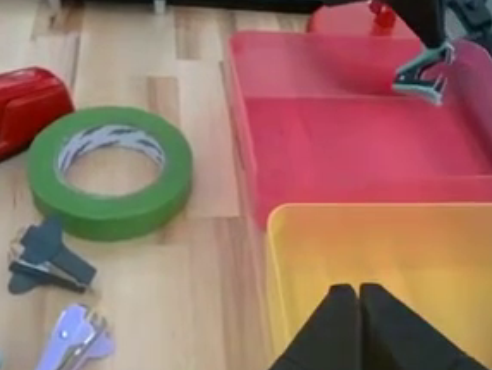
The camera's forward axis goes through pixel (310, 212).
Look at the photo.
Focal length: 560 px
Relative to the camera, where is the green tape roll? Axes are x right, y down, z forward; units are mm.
(-140, 2, 383)

